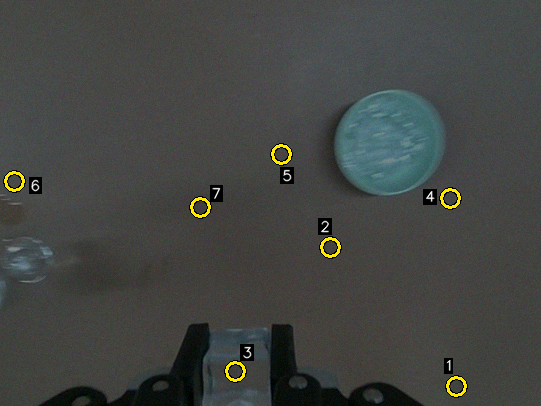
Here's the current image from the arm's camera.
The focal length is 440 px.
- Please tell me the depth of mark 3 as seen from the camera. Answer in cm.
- Roughly 14.9 cm
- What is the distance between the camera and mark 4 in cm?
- Roughly 62.7 cm
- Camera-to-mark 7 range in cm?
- Roughly 62.9 cm
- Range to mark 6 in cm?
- Roughly 62.2 cm
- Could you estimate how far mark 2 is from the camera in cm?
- Roughly 64.0 cm
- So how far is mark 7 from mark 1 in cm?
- Roughly 47.8 cm
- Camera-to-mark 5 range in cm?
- Roughly 61.5 cm
